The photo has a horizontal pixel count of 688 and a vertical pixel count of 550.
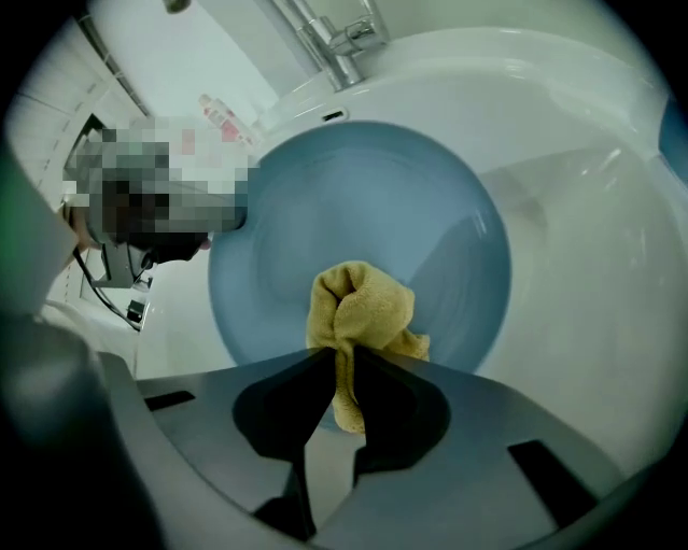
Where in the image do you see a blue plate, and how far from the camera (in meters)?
(431, 215), 0.118 meters

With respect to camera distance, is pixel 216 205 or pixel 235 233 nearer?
pixel 216 205

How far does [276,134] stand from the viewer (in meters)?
0.25

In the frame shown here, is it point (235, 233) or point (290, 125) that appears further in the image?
point (290, 125)

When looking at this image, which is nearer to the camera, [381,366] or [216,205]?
[381,366]

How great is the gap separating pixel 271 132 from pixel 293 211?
0.28 m

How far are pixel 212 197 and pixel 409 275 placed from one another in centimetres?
17.5

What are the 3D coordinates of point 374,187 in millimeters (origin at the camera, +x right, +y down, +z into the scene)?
(26, -75, 128)

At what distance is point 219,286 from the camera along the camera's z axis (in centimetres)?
14.5

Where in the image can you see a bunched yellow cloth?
(359,311)

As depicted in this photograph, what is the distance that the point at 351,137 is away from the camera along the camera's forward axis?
11.2 cm

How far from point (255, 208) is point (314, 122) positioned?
0.565ft

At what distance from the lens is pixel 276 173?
5.15 inches

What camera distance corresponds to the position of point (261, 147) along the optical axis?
12.45 inches

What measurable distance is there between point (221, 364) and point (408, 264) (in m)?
0.48

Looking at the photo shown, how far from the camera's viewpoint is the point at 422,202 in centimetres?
11.9

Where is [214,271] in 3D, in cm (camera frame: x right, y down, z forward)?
(-13.2, -0.3, 14.1)

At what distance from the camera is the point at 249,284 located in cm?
15.5

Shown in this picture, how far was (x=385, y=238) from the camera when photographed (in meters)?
0.13
